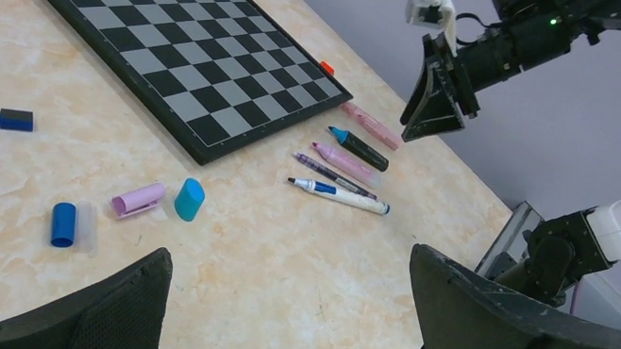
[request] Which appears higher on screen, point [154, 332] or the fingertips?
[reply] the fingertips
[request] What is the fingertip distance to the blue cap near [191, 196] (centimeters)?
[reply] 21.6 cm
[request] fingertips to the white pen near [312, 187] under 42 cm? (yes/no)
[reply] yes
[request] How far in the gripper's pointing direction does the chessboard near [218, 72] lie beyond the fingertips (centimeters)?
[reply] 35.1 cm
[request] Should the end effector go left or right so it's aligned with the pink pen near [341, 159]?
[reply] right
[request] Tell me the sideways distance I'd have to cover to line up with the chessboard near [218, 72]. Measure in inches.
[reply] 3.6 in to the left
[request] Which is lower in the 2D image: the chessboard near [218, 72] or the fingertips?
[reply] the fingertips
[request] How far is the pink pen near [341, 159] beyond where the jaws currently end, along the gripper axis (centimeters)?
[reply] 29.6 cm
